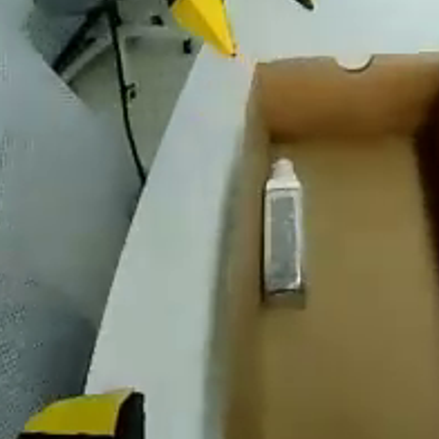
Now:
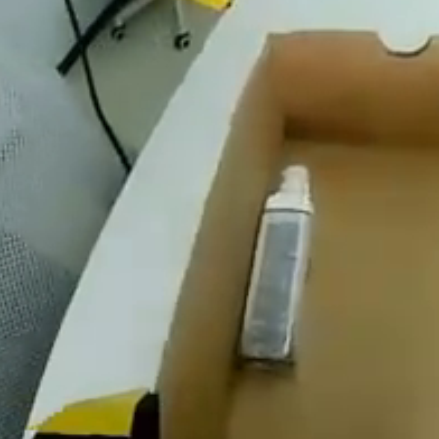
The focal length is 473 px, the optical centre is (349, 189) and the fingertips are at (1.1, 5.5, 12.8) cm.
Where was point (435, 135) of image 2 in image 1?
[383, 127]
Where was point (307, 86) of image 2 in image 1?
[287, 99]
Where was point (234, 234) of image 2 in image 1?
[249, 209]
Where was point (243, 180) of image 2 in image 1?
[254, 164]
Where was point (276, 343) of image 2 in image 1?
[290, 277]
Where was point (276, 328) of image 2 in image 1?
[289, 267]
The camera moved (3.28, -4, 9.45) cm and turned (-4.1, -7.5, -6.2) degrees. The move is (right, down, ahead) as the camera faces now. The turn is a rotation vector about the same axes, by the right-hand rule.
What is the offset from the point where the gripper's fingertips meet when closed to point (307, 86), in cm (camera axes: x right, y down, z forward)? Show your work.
Match in image 1: (287, 99)
Lens distortion: small
Without the rotation = (287, 99) rotated by (4.1, 7.5, 6.2) degrees = (361, 61)
Parallax in x = 361 − 307 = 54 px
Pixels from centre = 361 − 349 = 12 px
Depth = (focal length × move right − pixels from centre × move ahead) / parallax = (473 × 3.28 − 12 × 9.45) / 54 = (1551.44 − 113.4) / 54 = 1438.04 / 54 = 26.6 cm
Right of the camera ≈ -2.4 cm
Down from the camera ≈ -6.0 cm
Offset = (right, down, depth) − fingertips = (-2.4, -6.0, 26.6) − (1.1, 5.5, 12.8) = (-3.5, -11.5, 13.8) cm
Between the fingers? no
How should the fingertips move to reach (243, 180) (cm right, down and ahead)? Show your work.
Match in image 1: (254, 164)
Lens distortion: small
Without the rotation = (254, 164) rotated by (4.1, 7.5, 6.2) degrees = (322, 124)
Parallax in x = 322 − 243 = 79 px
Pixels from centre = 322 − 349 = -27 px
Depth = (focal length × move right − pixels from centre × move ahead) / parallax = (473 × 3.28 − (-27) × 9.45) / 79 = (1551.44 − (-255.15)) / 79 = 1806.59 / 79 = 22.9 cm
Right of the camera = (x − centre x) × depth / focal length = (243 − 349) × 22.9 / 473 = -5.1 cm
Down from the camera = (y − centre y) × depth / focal length = (180 − 189) × 22.9 / 473 = -0.4 cm
Offset = (right, down, depth) − fingertips = (-5.1, -0.4, 22.9) − (1.1, 5.5, 12.8) = (-6.2, -5.9, 10.1) cm
Between the fingers? no
